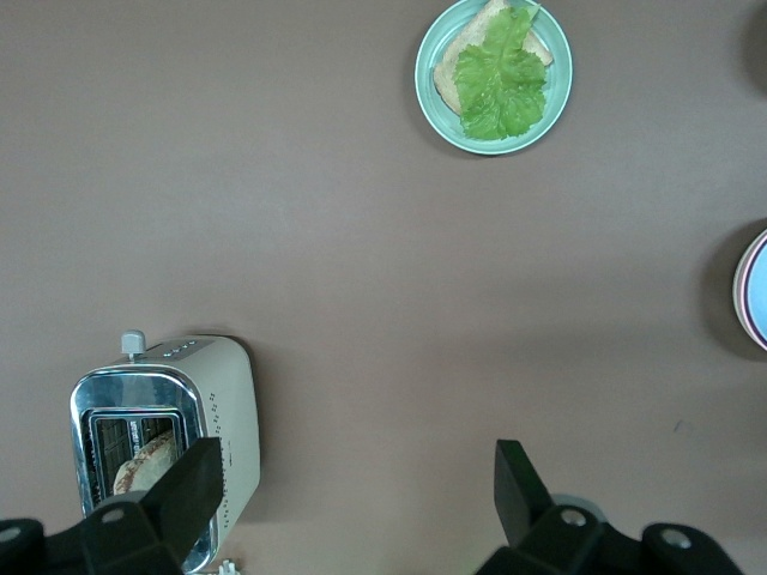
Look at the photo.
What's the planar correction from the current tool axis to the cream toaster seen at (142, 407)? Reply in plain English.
The alignment correction needed for the cream toaster seen at (142, 407) in the gripper's frame is 10.2 in left and 3.7 in down.
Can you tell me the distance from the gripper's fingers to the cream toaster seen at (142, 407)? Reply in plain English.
The fingertips are 17.0 in from the cream toaster seen at (142, 407).
